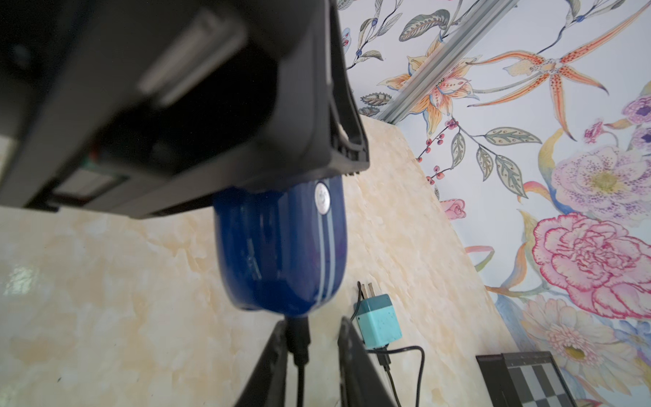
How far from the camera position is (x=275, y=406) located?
0.070 metres

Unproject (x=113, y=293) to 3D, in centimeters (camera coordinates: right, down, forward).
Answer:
(-15.9, 6.3, 17.5)

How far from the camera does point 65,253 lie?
169 mm

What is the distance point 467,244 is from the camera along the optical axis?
55.2cm

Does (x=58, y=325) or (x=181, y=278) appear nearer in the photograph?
(x=58, y=325)

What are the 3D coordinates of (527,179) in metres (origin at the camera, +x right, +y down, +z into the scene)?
(0.378, -0.043, 0.478)

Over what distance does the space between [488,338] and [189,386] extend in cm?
45.7

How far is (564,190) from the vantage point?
0.441 m

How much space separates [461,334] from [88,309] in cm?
45.8

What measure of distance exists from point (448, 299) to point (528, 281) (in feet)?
0.595

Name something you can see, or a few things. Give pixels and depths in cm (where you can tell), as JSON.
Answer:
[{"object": "blue shaver", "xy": [279, 252]}, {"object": "thin black lead", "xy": [421, 370], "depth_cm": 31.1}, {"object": "black plug", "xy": [298, 337]}]

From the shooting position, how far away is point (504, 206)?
504 mm

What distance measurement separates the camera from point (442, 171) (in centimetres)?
59.5

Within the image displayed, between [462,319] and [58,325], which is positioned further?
[462,319]

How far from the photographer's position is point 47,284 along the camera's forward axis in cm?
15.7

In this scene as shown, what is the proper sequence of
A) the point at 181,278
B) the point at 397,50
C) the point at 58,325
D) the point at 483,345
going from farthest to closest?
1. the point at 397,50
2. the point at 483,345
3. the point at 181,278
4. the point at 58,325

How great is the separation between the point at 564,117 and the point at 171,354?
0.638 m

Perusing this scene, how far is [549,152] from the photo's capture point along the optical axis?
1.495 ft
